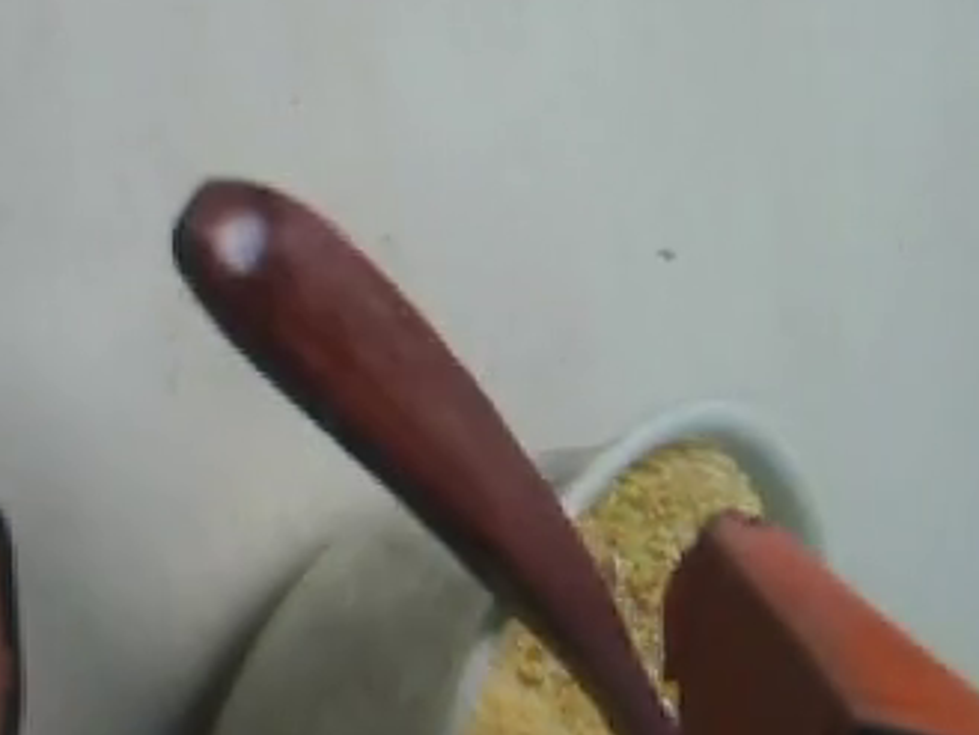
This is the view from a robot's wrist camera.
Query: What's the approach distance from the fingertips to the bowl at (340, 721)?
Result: 0.028 metres
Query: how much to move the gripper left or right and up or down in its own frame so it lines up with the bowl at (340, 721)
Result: 0.002 metres to the left, 0.034 metres down
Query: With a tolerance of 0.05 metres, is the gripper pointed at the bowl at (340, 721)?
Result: yes
